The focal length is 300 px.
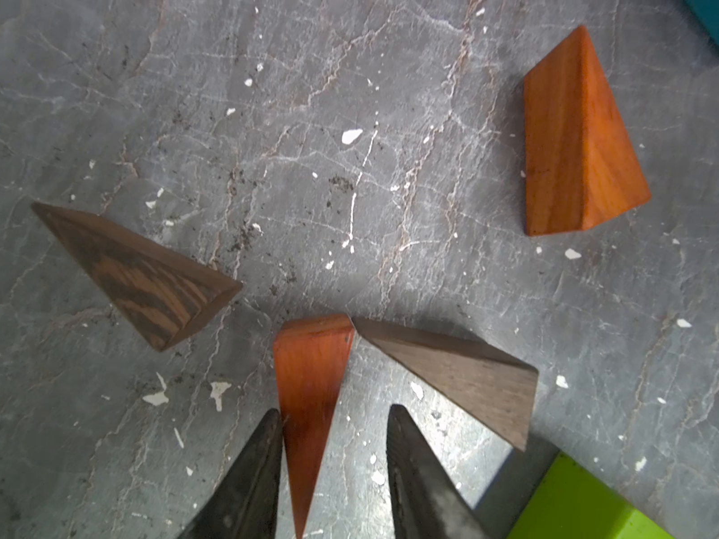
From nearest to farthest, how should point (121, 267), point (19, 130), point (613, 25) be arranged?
point (121, 267), point (19, 130), point (613, 25)

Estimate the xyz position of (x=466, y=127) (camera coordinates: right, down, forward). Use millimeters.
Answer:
(43, -55, 126)

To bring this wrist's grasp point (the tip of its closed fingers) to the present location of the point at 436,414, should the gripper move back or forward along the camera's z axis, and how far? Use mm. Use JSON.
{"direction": "forward", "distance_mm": 29}

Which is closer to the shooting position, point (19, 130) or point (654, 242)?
point (19, 130)

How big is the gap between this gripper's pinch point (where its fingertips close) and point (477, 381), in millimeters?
46

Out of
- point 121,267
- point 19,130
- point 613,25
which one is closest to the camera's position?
point 121,267

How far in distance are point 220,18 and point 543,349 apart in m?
0.18

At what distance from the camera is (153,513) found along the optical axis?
112mm

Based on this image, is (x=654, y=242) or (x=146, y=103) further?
(x=654, y=242)

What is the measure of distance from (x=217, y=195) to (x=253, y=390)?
73 mm

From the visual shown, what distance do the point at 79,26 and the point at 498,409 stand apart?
0.20 m

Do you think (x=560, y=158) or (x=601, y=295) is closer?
(x=560, y=158)

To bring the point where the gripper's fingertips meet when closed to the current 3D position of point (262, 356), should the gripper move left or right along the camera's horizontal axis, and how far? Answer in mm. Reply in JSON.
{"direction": "left", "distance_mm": 30}

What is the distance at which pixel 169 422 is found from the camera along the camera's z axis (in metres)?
0.11

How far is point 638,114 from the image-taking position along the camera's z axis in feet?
0.45

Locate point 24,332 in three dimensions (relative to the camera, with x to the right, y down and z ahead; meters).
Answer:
(-0.128, 0.023, 0.105)

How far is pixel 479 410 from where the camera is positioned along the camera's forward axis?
0.319ft

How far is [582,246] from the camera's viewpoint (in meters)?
0.13

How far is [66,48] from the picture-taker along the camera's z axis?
105mm

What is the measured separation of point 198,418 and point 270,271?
0.197 ft

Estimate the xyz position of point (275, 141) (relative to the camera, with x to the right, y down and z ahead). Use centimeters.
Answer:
(-3.4, -4.8, 11.6)

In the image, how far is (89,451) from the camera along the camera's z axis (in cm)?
10.9

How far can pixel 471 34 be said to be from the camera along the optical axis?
0.13 m

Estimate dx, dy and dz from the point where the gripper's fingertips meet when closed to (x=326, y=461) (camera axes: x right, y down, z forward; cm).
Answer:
(-0.5, 2.4, 2.3)

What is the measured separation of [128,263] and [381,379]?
0.10 meters

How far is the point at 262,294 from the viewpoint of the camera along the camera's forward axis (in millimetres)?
116

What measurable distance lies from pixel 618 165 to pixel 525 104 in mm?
43
